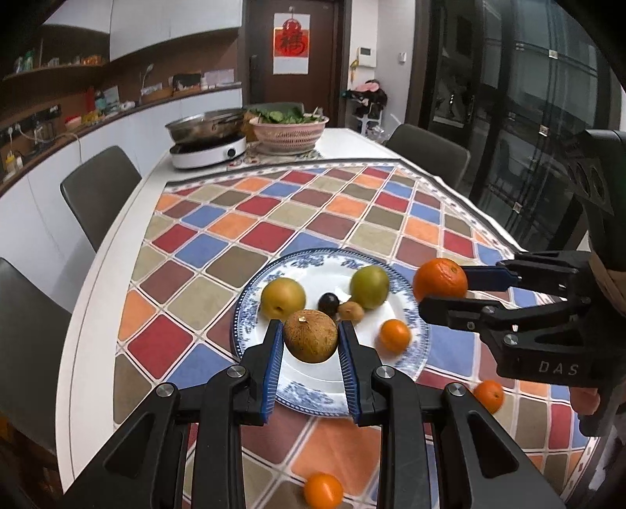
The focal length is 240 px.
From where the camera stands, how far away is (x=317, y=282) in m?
0.302

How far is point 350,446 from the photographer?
0.166m

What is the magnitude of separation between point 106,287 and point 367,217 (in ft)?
1.541

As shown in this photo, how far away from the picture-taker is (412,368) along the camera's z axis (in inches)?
8.22

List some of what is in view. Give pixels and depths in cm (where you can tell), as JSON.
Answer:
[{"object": "dark door", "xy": [291, 51]}, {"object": "long white table", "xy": [117, 250], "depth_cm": 34.4}]

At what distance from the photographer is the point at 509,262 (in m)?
0.126

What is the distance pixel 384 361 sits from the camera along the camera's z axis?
22.4cm

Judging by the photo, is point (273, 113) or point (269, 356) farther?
point (273, 113)

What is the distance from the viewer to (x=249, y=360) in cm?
8.8

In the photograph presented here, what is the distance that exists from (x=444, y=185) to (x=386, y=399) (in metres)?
0.689

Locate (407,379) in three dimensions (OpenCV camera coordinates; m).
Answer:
(0.033, 0.038, 0.070)

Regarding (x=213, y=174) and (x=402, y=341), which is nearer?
(x=402, y=341)

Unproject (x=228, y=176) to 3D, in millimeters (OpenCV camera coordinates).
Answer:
(-211, -230, 563)

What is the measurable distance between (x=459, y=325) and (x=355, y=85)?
2424 mm

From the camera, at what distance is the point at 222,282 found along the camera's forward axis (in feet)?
0.994

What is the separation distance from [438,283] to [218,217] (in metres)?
0.392

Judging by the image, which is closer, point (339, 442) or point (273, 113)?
point (339, 442)

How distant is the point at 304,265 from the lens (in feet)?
1.037
